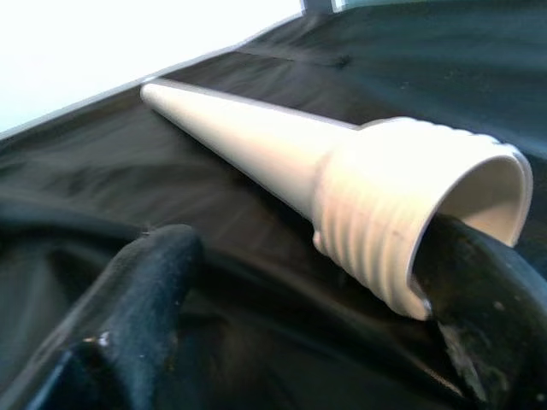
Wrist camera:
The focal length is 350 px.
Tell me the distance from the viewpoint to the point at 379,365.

Approx. 0.089 m.

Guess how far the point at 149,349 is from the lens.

Approx. 0.065 m.

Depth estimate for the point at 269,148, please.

Approx. 0.129 m.

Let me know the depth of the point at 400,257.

Approx. 0.069 m.

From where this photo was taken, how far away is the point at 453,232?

Approx. 0.078 m.

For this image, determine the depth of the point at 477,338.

Approx. 0.070 m.

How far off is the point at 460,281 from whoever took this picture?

Approx. 0.074 m.

